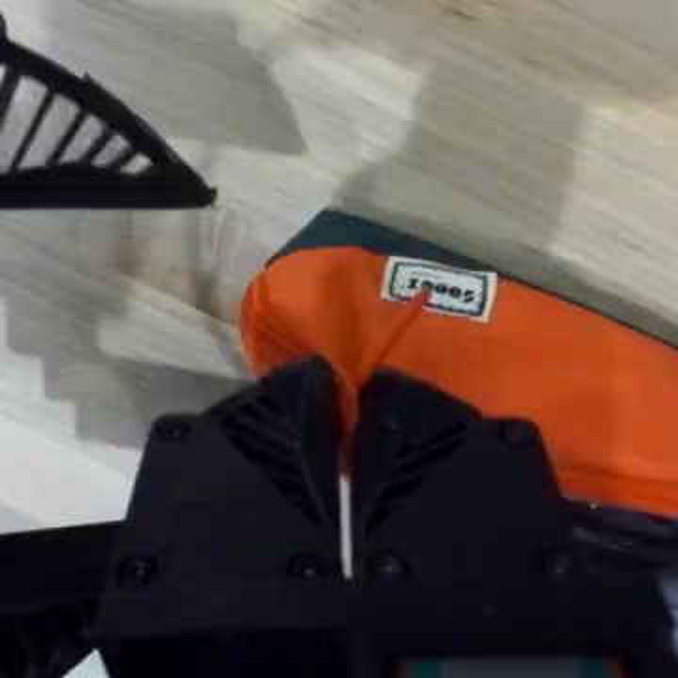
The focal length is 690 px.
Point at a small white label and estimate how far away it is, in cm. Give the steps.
Location: (439, 292)
Endpoints: (382, 278), (492, 298)
Span in pixels = sqrt((492 - 382)^2 + (298 - 278)^2) = 112 px
True span ≈ 3.5 cm
Depth = focal length * true span / span in pixels = 690 * 3.5 / 112 = 21.6 cm
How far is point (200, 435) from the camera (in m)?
0.159
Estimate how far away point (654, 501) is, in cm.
20.4
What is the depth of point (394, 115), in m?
0.255
